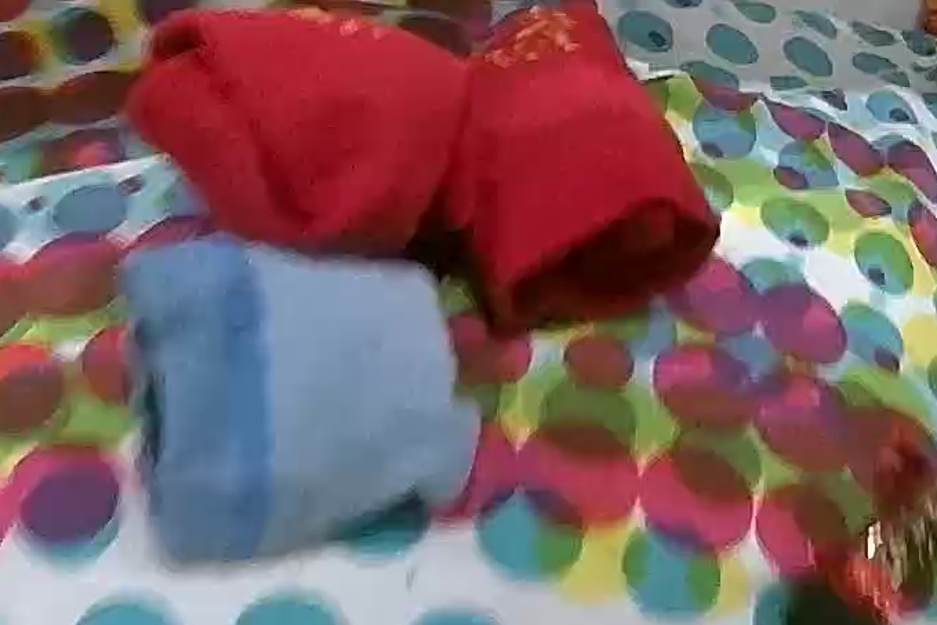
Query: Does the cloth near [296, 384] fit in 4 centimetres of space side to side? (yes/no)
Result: No
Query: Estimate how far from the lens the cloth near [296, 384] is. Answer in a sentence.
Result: The range from the camera to the cloth near [296, 384] is 15.6 centimetres.
